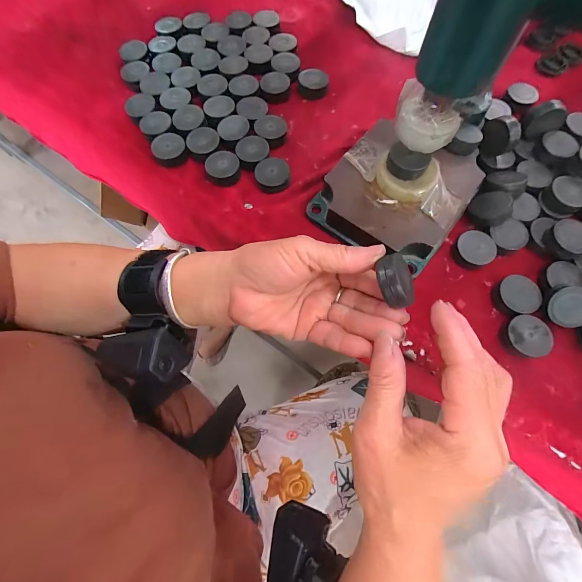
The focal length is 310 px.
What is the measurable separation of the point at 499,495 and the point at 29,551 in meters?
0.525

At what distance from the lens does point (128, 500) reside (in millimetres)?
171

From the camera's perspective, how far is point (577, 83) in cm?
35.9

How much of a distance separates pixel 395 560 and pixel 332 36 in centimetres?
50.9

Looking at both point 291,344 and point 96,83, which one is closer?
point 96,83

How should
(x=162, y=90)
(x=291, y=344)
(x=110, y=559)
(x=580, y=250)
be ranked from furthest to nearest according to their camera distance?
(x=291, y=344), (x=162, y=90), (x=580, y=250), (x=110, y=559)

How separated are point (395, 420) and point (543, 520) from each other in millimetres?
387

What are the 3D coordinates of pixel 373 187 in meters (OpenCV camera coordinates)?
(0.072, -0.090, 0.268)

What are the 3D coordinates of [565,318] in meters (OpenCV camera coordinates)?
(0.216, 0.022, 0.242)

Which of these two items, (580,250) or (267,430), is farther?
(267,430)

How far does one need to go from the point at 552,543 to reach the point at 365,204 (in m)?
0.454

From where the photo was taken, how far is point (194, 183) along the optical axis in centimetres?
29.9

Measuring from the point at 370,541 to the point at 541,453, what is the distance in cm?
15.9

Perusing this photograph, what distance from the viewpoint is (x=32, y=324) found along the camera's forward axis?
0.793 feet

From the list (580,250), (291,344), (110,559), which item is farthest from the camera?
(291,344)

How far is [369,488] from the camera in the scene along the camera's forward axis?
0.160 meters

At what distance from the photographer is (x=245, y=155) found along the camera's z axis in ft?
1.001

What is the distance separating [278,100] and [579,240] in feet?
1.041

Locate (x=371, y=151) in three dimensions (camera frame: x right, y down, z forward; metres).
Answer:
(0.074, -0.129, 0.283)

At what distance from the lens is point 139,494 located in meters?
0.177

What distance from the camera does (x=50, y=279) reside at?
23.6 centimetres

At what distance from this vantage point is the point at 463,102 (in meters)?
0.195

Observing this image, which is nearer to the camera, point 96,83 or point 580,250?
point 580,250
